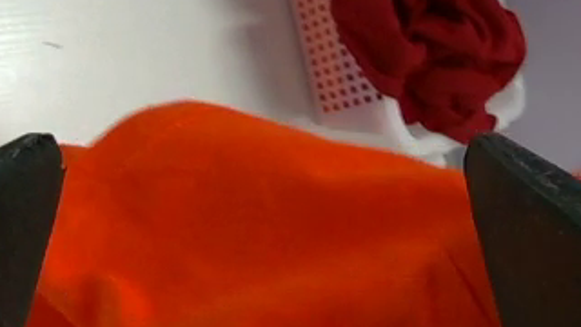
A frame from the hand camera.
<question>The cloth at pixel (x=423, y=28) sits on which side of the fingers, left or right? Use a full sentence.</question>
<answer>With respect to the fingers, the cloth at pixel (x=423, y=28) is located on the right.</answer>
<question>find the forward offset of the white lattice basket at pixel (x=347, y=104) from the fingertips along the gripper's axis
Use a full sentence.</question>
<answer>Moving straight along its axis, the tool tip reaches the level of the white lattice basket at pixel (x=347, y=104) after 26.9 centimetres.</answer>
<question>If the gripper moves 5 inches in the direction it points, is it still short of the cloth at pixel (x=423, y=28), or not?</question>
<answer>yes</answer>
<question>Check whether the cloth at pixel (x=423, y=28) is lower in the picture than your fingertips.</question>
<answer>No.</answer>
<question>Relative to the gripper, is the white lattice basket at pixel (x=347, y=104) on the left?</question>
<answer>no</answer>
